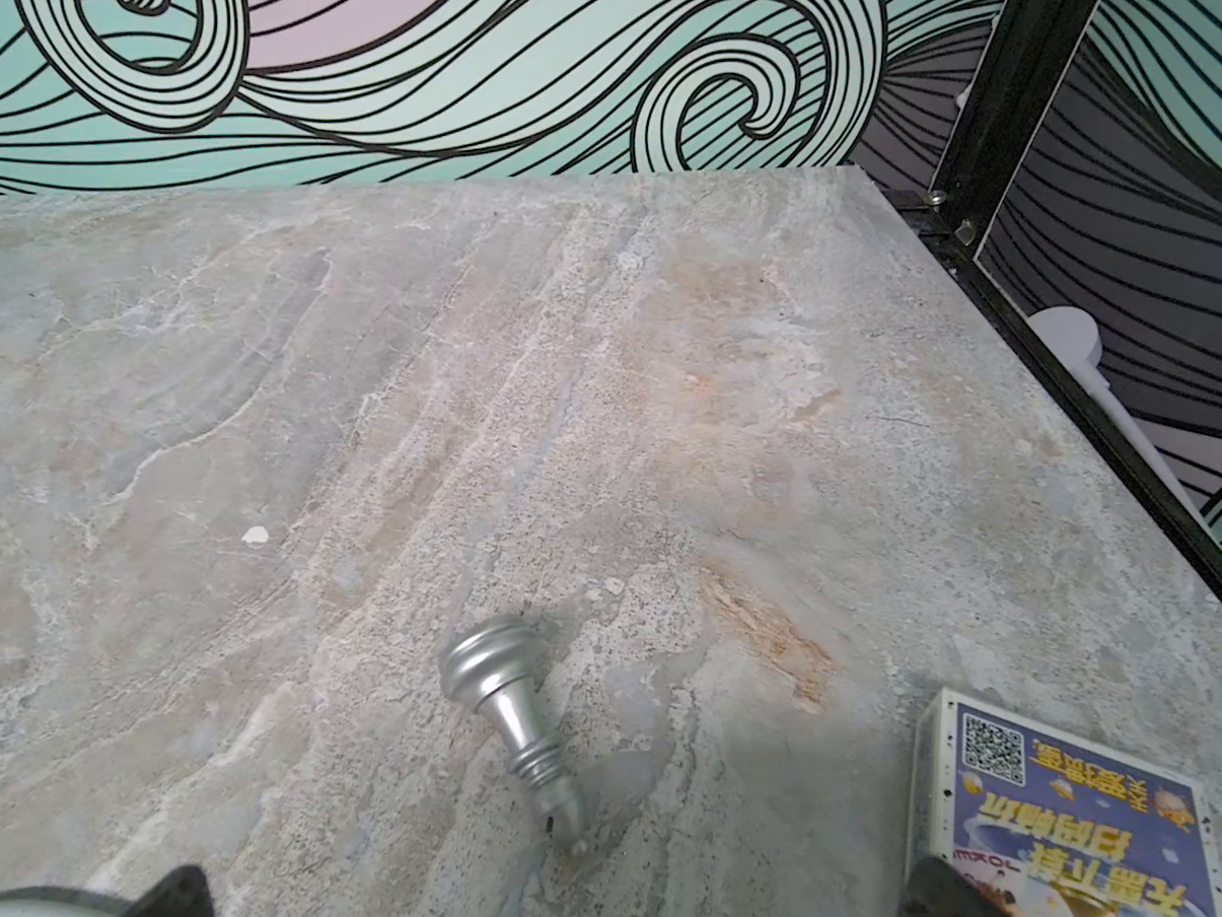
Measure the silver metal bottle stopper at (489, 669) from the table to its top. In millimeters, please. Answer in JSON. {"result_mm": 25}
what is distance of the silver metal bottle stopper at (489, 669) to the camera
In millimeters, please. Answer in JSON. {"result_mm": 182}
